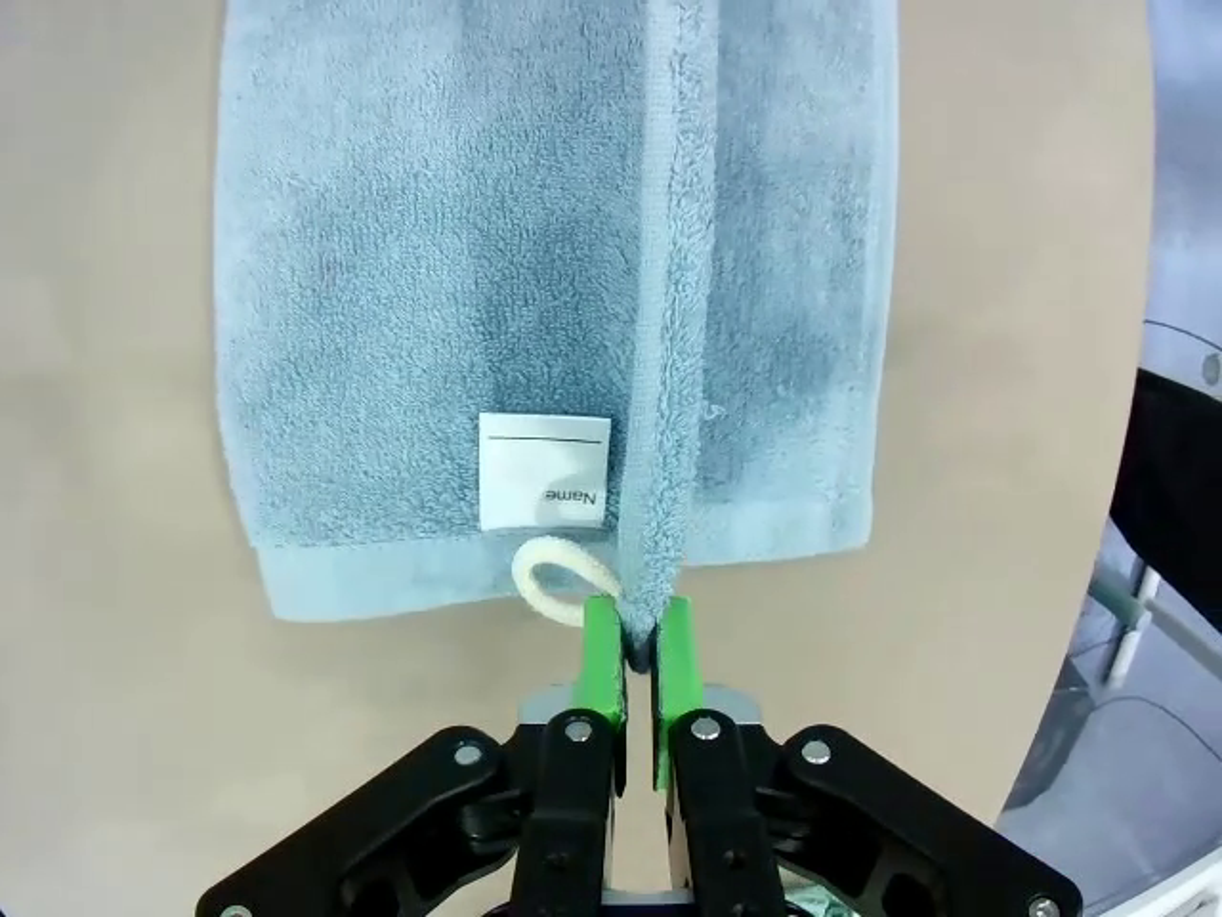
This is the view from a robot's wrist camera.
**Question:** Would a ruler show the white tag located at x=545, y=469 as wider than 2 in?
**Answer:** No.

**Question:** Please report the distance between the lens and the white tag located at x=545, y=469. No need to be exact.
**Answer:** ~7 in.

